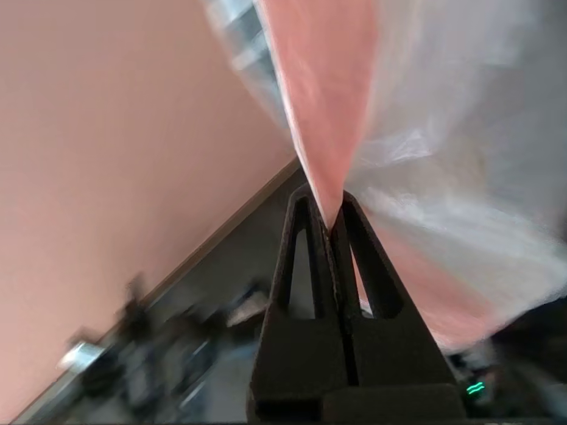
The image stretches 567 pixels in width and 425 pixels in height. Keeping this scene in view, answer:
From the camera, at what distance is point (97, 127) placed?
0.681 metres

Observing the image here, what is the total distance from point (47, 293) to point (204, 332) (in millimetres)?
304

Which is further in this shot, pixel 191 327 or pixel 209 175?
pixel 209 175

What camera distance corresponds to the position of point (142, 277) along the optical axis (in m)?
0.781

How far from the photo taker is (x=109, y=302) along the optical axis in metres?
0.759

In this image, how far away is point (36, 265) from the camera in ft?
2.256

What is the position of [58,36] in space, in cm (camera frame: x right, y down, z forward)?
(-36.0, -28.1, 62.4)

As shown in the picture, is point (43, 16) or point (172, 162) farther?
point (172, 162)

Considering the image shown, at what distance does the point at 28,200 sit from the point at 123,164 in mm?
164

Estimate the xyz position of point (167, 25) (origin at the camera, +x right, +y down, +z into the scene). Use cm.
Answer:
(-20.5, -33.0, 68.9)

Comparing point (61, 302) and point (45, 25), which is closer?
point (45, 25)

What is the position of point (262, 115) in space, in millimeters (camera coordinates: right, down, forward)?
(-42, -196, 791)

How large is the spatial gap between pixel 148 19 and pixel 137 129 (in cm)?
18.9

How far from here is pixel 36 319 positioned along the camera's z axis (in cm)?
70.8

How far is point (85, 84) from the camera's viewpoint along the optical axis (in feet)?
2.154

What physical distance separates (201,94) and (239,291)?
38.0cm

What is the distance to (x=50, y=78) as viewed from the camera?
63.3 cm

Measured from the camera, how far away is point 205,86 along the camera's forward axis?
2.431ft

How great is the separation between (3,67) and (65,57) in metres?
0.089

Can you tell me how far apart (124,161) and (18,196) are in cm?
17.6

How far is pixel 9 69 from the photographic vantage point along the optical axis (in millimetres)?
608
